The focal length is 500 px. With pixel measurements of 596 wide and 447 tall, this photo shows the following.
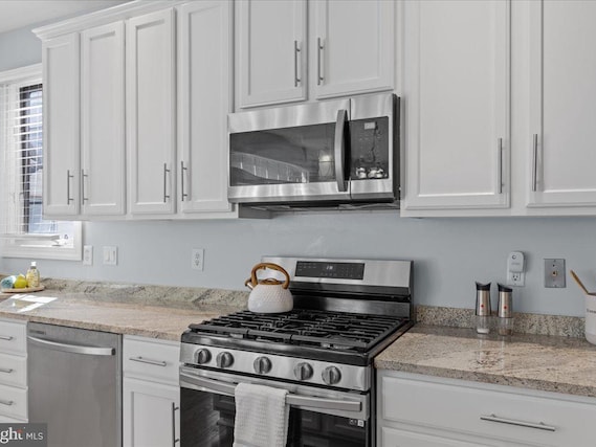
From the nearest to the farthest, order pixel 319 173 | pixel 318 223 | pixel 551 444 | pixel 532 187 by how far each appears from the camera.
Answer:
1. pixel 551 444
2. pixel 532 187
3. pixel 319 173
4. pixel 318 223

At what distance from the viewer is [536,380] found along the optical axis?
1411 mm

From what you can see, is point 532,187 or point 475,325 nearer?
point 532,187

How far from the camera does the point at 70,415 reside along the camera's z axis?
91.7 inches

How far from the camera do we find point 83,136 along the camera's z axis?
2775mm

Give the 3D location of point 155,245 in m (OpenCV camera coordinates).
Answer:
(-0.84, 0.13, 2.98)

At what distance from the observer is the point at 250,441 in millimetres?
1726

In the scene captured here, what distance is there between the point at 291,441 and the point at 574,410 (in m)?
0.89

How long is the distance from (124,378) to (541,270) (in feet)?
5.92

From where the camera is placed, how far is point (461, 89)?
1816 millimetres

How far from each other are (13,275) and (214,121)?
209cm

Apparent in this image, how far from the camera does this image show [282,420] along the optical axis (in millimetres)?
1685

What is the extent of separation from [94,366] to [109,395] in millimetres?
142

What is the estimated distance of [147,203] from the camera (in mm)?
2539

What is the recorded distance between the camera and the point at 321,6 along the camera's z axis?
208 cm

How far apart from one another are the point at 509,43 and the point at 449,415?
1.27 m

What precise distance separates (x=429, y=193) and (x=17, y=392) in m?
2.23

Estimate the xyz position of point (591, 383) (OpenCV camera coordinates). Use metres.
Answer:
(0.81, 0.44, 1.36)

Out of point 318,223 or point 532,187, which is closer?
point 532,187

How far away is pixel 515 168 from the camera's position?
174 cm

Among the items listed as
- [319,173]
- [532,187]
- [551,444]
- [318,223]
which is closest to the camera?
[551,444]

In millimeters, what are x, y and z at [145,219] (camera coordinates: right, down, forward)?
(-779, -22, 2574)

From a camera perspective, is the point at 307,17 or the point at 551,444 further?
the point at 307,17
